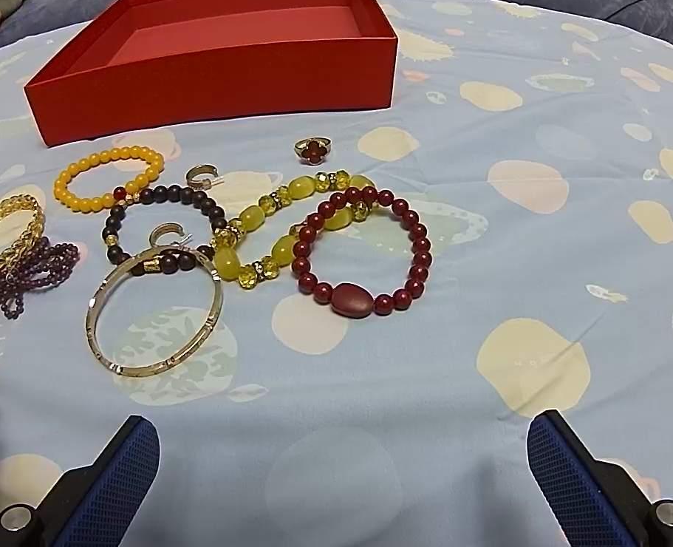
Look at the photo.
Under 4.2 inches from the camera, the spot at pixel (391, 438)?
No.

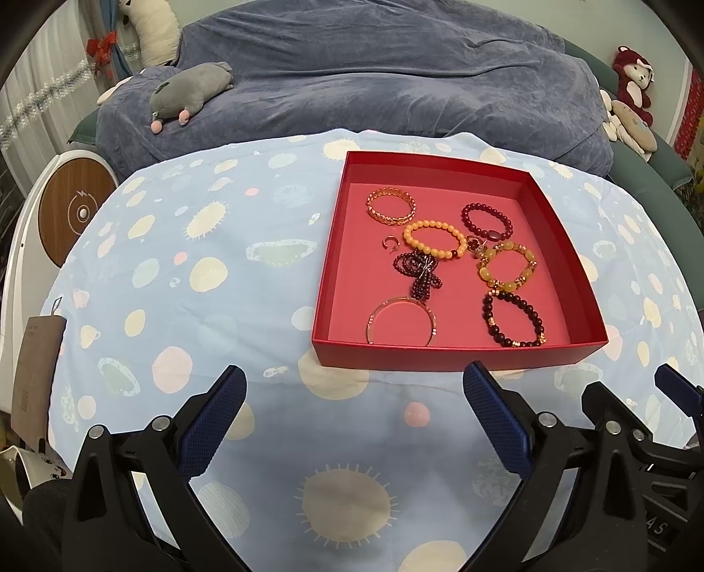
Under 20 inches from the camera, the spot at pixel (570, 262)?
Yes.

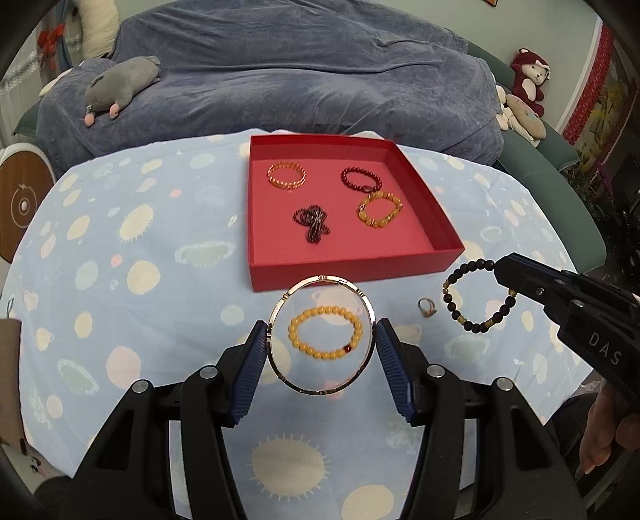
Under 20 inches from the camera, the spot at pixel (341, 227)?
Yes.

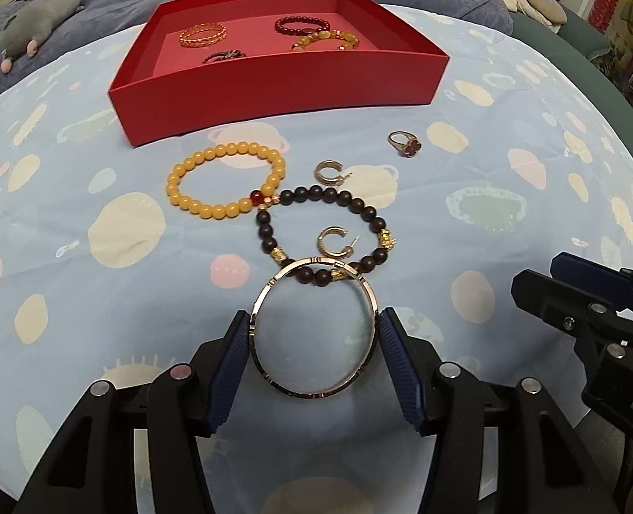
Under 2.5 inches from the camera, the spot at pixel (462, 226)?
No.

